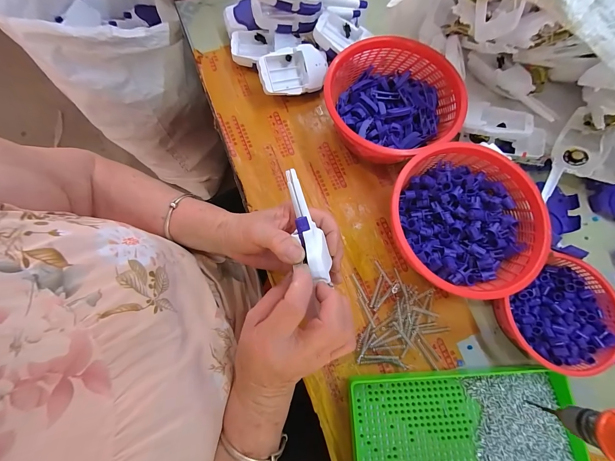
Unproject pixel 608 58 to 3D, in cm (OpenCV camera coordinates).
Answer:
(31.0, -17.7, 27.6)

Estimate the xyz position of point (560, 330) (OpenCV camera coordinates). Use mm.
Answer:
(298, 118, 315)

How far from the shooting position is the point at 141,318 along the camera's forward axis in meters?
0.207

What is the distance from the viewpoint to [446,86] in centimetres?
37.5

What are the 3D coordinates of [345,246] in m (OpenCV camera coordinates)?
(0.052, 0.022, 0.366)

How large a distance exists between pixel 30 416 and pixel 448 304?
39.7 centimetres

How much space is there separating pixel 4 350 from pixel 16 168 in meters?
0.152

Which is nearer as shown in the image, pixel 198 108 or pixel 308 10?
pixel 308 10

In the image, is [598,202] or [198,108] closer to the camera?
[598,202]

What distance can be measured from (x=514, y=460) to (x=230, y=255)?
38.1 cm

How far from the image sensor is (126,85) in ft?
1.724

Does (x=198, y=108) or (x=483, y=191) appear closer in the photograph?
(x=483, y=191)

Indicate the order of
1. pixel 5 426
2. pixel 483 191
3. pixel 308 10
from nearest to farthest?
pixel 5 426 < pixel 483 191 < pixel 308 10

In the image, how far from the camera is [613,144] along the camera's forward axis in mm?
365

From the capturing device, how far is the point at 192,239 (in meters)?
0.315

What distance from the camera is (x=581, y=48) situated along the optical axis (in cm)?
37.3

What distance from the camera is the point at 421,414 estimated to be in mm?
307

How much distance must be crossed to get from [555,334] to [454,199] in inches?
7.59

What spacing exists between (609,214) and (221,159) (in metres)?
1.021

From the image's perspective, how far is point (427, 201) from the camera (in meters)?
0.354

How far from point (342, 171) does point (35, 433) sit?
1.258ft

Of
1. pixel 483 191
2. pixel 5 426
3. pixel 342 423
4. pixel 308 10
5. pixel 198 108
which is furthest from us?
pixel 198 108

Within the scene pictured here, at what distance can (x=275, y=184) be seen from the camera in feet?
1.273
